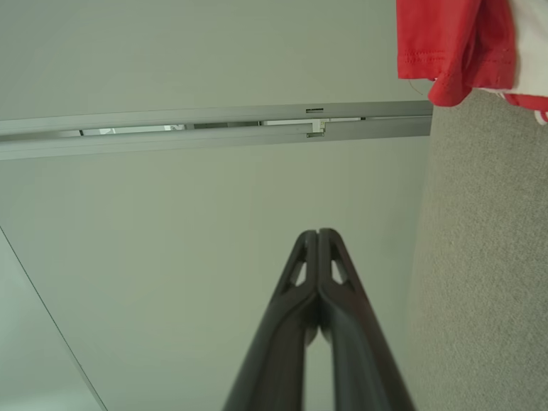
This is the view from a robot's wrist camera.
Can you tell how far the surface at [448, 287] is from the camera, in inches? Approx. 10.5 inches.
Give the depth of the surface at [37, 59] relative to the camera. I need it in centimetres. Approx. 54.6 centimetres.
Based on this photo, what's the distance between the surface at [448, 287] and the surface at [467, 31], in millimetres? Approx. 192 millimetres.
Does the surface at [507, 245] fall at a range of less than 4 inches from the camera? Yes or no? No.
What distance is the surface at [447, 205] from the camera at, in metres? Approx. 0.261 metres.
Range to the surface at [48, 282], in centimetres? Approx. 77.1 centimetres.
